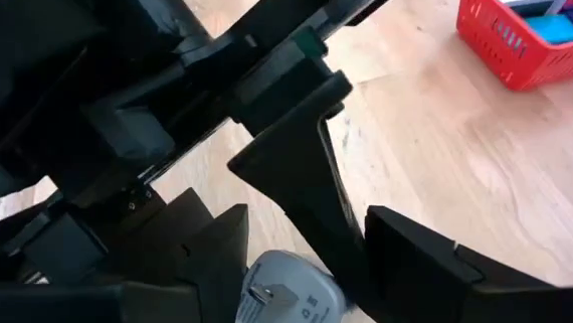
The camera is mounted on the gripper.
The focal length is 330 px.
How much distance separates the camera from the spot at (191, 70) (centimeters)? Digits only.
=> 8.4
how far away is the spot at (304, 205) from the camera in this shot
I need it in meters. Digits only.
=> 0.091
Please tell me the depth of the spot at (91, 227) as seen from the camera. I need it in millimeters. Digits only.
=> 92
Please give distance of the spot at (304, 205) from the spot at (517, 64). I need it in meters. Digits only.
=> 0.251
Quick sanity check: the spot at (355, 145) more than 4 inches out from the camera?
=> Yes.
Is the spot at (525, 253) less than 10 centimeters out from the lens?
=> No.
